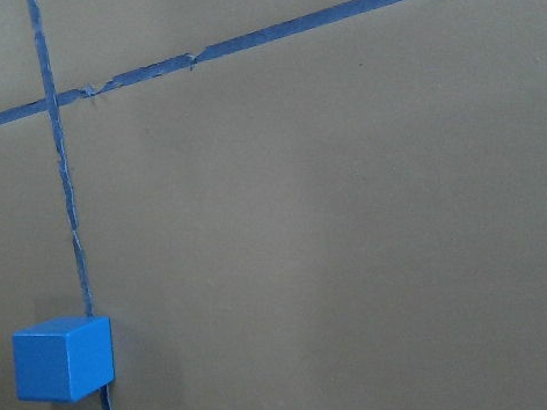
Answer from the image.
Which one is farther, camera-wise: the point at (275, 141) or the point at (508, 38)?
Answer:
the point at (275, 141)
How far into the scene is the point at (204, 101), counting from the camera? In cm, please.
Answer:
38.9 centimeters
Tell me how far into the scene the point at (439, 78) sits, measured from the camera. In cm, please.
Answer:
33.8 centimeters
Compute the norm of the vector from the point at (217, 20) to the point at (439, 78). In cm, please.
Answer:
16.2 centimeters
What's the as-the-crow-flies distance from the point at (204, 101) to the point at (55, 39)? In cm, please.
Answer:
14.2 centimeters
